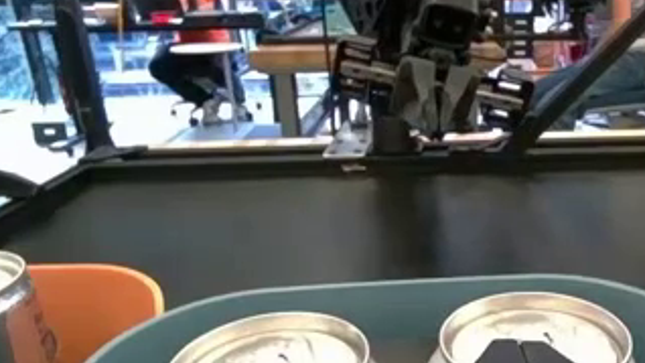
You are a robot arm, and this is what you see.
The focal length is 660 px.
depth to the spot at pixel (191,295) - 0.530 meters.
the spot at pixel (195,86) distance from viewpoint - 4.534 meters.
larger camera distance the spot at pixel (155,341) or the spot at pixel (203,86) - The spot at pixel (203,86).
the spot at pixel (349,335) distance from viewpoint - 0.212 meters.
